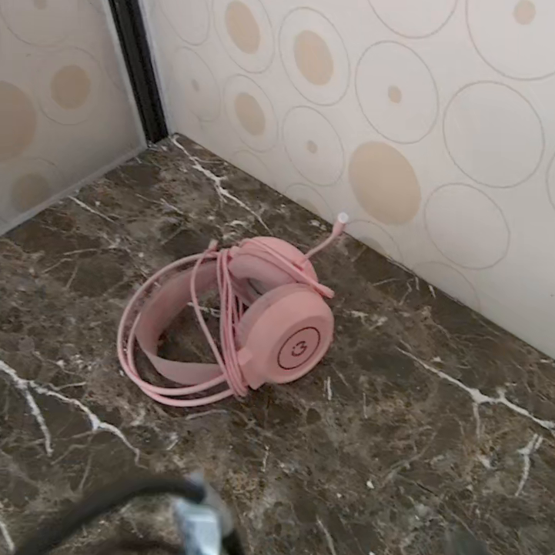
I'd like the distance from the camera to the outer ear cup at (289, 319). 49.7 cm
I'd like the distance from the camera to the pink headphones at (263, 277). 54.3 cm
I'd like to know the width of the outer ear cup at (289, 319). 9.8 cm
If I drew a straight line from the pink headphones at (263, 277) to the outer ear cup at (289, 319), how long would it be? 6.6 cm
